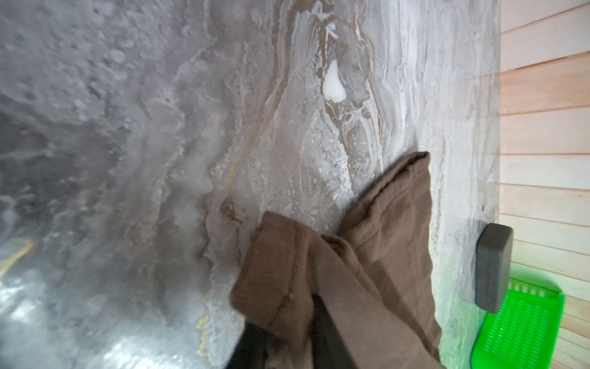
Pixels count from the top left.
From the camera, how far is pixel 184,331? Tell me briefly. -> Pixel 184,331 sits 3.8 in from the camera.
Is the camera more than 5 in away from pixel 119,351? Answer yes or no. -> no
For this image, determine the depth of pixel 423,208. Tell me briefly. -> The photo places pixel 423,208 at a depth of 7.7 in.
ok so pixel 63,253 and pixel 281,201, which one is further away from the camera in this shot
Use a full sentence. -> Given pixel 63,253 and pixel 281,201, the farther one from the lens is pixel 281,201.
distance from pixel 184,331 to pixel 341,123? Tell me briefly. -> distance from pixel 184,331 to pixel 341,123 is roughly 5.3 in
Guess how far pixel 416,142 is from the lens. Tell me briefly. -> Pixel 416,142 is at a depth of 7.4 in.
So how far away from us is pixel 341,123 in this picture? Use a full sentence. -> In this image, the depth of pixel 341,123 is roughly 5.2 in.
